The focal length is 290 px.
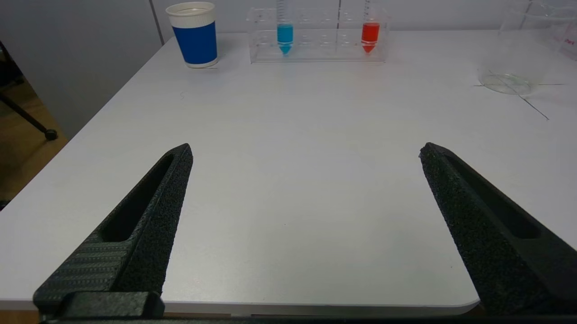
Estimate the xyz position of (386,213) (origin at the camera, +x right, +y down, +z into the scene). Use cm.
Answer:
(9.1, 4.8, 26.2)

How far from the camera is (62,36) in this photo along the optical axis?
0.721 meters

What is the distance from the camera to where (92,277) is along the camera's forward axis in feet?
0.209

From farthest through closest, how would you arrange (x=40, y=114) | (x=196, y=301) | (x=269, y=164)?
(x=40, y=114) → (x=269, y=164) → (x=196, y=301)

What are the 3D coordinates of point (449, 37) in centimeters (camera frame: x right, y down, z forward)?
(34.7, -26.0, 60.9)

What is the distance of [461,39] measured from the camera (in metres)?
0.592

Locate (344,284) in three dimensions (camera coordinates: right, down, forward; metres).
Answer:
(0.043, 0.092, 0.213)

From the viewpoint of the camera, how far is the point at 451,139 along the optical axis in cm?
34.2

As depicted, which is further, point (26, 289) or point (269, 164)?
point (269, 164)

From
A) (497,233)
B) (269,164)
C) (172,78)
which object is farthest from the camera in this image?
(172,78)

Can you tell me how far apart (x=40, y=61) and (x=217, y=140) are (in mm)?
752

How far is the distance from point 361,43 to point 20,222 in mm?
527

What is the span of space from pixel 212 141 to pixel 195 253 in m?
0.152

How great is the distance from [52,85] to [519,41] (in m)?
1.076

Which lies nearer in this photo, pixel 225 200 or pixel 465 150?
pixel 225 200

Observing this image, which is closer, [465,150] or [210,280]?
[210,280]

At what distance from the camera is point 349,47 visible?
52.4cm

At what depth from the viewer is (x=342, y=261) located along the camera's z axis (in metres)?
0.227

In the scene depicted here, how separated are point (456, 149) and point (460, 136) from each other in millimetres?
30

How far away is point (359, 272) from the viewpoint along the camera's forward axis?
0.720ft

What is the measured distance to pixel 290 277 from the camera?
0.219 metres

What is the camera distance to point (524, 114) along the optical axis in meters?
0.377
